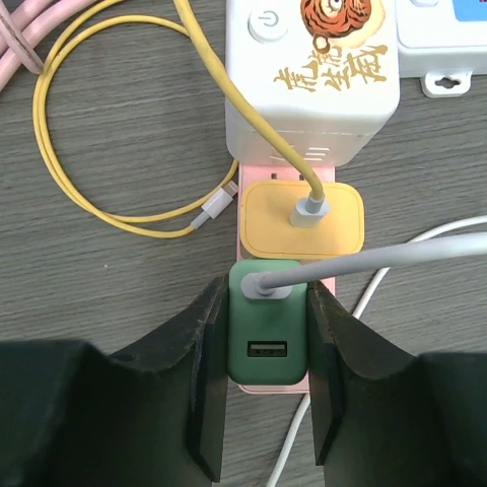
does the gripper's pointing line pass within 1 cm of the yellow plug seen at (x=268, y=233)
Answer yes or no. no
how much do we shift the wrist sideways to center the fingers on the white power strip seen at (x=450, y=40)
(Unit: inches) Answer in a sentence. The side-to-side move that centers the gripper on the white power strip seen at (x=450, y=40) is 3.4 in right.
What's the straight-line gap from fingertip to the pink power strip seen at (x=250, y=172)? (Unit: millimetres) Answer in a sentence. The separation between the fingertips and the pink power strip seen at (x=250, y=172) measures 57 mm.
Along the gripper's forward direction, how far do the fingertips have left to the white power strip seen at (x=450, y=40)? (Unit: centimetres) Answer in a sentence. The forward distance from the fingertips along the gripper's axis to the white power strip seen at (x=450, y=40) is 11.8 cm.
